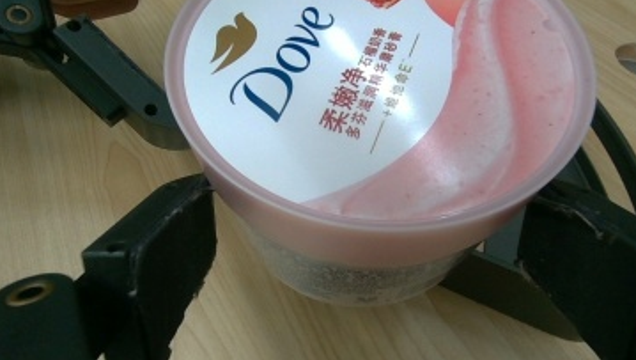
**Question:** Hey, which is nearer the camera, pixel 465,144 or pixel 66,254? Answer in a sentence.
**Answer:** I'd say pixel 465,144.

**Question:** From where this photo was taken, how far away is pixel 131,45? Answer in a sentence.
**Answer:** Its depth is about 306mm.

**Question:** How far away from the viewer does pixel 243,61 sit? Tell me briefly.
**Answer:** About 77mm from the camera.

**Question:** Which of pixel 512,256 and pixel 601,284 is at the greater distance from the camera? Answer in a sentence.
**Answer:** Pixel 512,256 is farther.

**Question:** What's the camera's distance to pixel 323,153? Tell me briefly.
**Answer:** 66mm or so.

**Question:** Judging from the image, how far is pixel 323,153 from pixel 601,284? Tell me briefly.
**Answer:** About 55mm, straight-line.

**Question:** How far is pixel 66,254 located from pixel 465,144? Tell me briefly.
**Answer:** Somewhere around 214mm.

